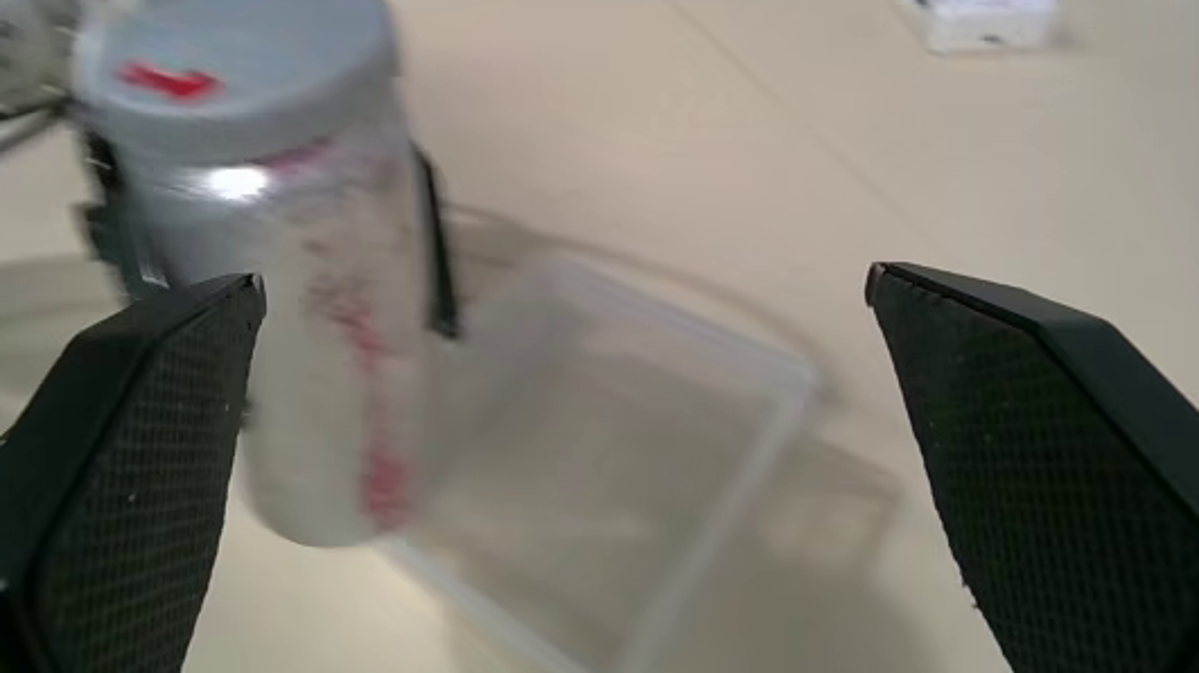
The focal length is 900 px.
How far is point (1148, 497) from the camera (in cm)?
6.1
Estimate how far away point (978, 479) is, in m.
0.081
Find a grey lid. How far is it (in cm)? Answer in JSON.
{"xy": [240, 64], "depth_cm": 14.4}
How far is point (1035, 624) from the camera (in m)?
0.073
